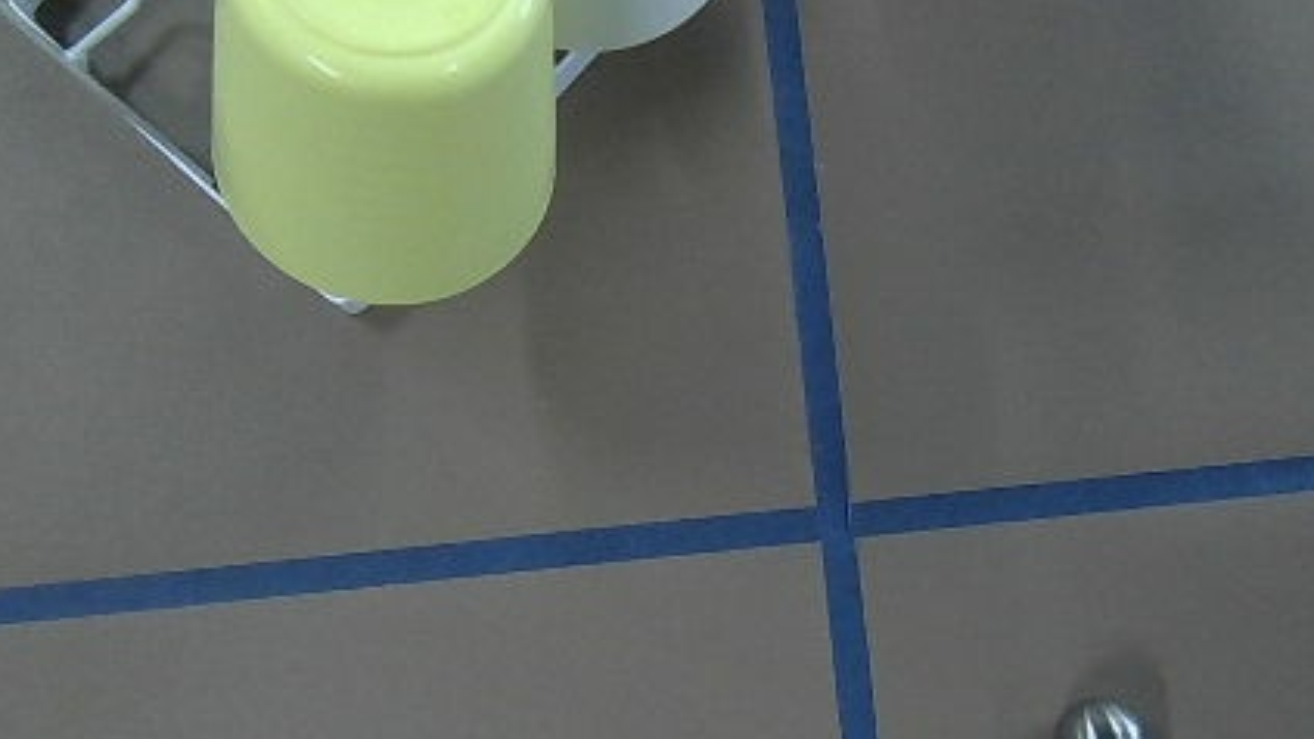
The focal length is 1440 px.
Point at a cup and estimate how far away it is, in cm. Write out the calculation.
Position in the image: (380, 23)
Edge pixels: (215, 58), (551, 58)
Size in pixels = 551 - 215 = 336 px
Physical size ≈ 6.1 cm
Distance = focal length × physical size / size in pixels = 1440 × 6.1 / 336 = 26.1 cm
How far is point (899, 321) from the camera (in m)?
0.406
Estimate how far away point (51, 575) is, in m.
0.399
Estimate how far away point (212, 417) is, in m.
0.403
